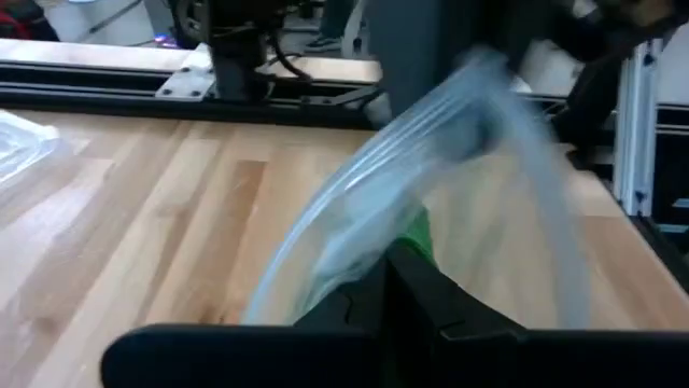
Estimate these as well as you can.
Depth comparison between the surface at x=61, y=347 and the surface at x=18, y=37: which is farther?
The surface at x=18, y=37.

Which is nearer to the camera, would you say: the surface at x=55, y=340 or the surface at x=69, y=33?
The surface at x=55, y=340.

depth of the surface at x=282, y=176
12.5in.

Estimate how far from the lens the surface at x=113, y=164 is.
12.4in.

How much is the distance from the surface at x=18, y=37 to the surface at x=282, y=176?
92.3in.

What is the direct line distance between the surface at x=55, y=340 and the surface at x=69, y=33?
120.6in.

